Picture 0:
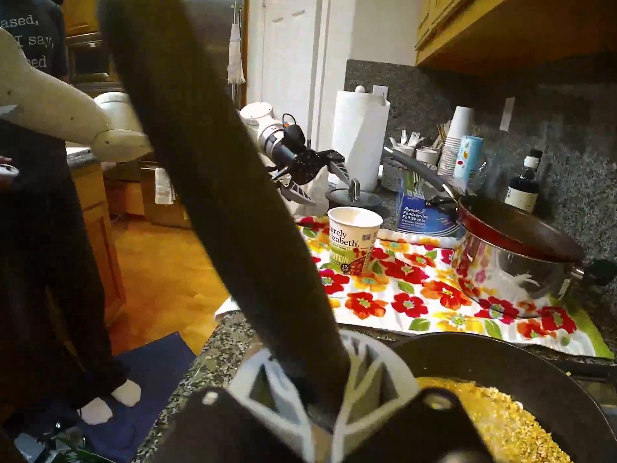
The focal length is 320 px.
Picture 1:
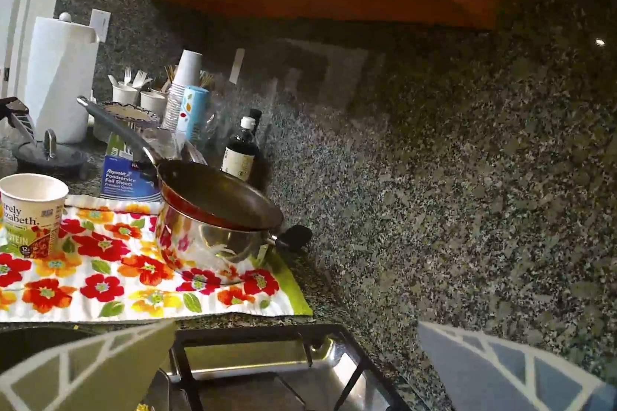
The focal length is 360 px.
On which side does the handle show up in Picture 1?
Left

